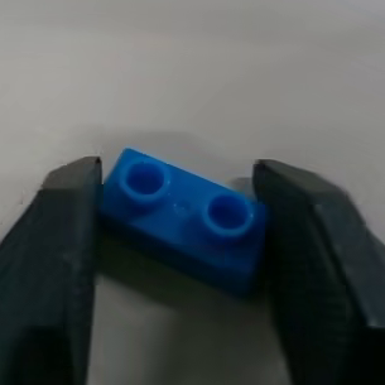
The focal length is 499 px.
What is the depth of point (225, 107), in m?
0.111
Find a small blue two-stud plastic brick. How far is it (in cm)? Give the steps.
Position in the image: (184, 219)
Edge pixels: (104, 186), (263, 255)
Apparent span = √((263 − 104)² + (255 − 186)²) = 173 px
Physical span ≈ 3.4 cm
Depth = focal length × physical span / apparent span = 499 × 3.4 / 173 = 9.8 cm
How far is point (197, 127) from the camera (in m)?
0.107
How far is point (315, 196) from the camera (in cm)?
8.2
